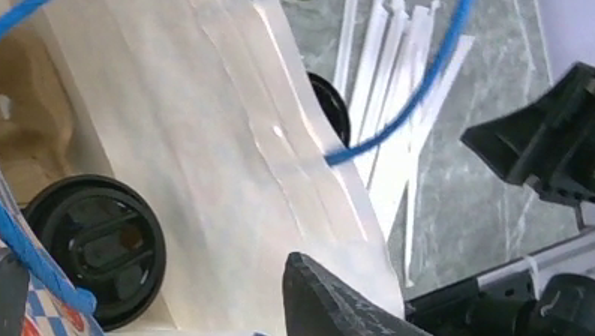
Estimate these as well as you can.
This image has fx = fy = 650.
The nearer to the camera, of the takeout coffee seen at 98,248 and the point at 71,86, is the takeout coffee seen at 98,248.
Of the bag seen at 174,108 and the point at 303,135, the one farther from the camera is the bag seen at 174,108.
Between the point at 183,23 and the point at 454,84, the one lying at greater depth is the point at 454,84.
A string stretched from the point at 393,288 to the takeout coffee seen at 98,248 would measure 0.16 m.
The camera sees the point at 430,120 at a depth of 0.70 m.
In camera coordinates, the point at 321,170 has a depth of 0.27 m.
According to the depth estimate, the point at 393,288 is 0.27 m from the camera.
